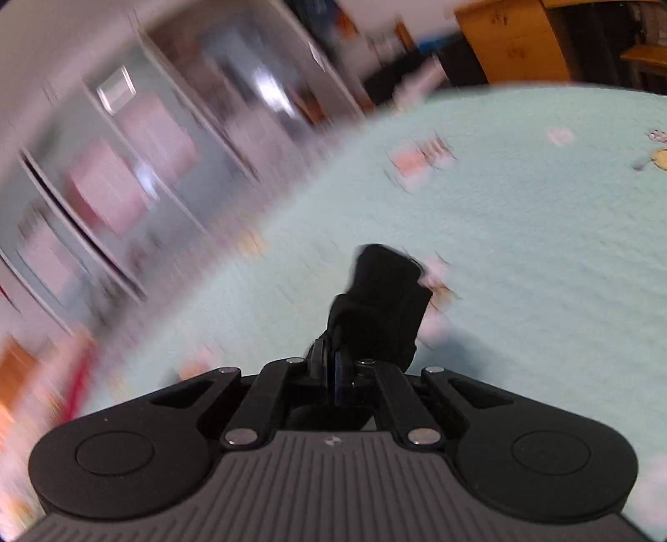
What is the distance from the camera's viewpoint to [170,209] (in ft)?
6.85

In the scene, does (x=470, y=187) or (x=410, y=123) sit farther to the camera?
(x=410, y=123)

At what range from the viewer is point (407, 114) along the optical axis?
1.746 feet

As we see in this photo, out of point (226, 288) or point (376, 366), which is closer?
point (376, 366)

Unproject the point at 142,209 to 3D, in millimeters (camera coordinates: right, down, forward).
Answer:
(-1442, -482, 1974)

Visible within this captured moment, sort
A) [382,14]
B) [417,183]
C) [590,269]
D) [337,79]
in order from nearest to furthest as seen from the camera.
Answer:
[590,269] < [417,183] < [382,14] < [337,79]

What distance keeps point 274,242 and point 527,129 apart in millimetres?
438

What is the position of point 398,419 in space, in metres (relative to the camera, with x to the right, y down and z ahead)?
(0.014, 0.033, 0.064)

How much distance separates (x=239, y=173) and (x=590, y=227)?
94.98 inches

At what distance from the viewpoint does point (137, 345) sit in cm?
75.5

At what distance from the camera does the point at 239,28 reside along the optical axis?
6.957ft

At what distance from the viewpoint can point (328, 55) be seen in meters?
2.17

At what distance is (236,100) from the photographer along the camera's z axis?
2.04 m

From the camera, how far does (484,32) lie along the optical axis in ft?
2.82

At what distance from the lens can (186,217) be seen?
2167 millimetres

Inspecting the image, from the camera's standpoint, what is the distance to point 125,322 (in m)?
1.09

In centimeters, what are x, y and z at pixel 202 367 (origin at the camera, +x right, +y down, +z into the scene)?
(-20.7, 14.6, 44.0)

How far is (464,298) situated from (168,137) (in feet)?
7.83

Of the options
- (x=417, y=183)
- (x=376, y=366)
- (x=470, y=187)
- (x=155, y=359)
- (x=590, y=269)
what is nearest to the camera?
(x=376, y=366)

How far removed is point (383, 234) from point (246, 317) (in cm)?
23.2

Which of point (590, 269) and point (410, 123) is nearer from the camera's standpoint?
point (590, 269)

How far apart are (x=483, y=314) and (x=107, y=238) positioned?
2.50m

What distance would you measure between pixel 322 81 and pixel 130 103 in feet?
5.32
